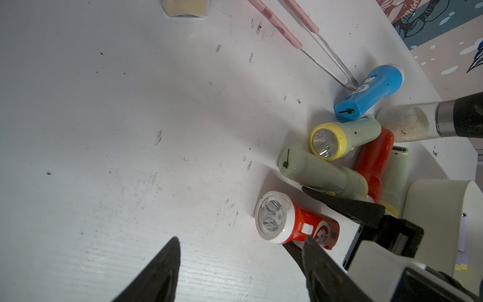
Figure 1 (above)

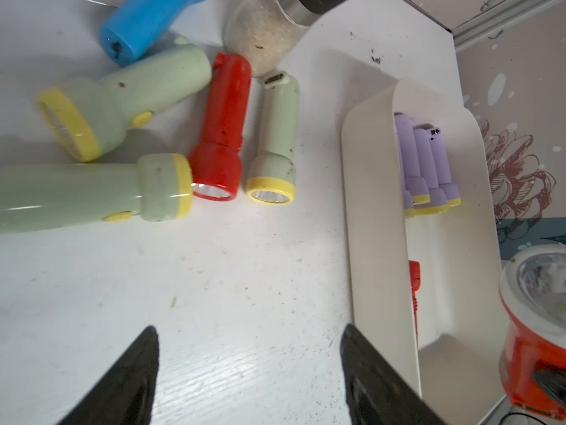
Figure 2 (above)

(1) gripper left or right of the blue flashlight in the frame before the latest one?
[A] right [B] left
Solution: B
